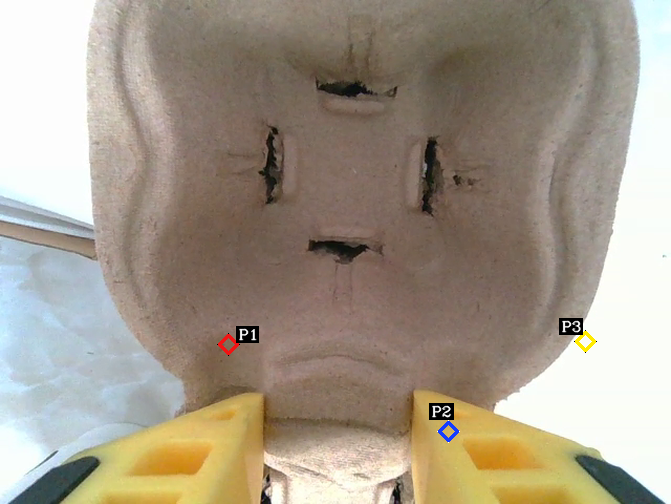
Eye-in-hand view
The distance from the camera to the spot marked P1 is 0.092 m.
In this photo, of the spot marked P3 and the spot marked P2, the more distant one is the spot marked P3.
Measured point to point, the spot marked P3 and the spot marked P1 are 0.145 m apart.
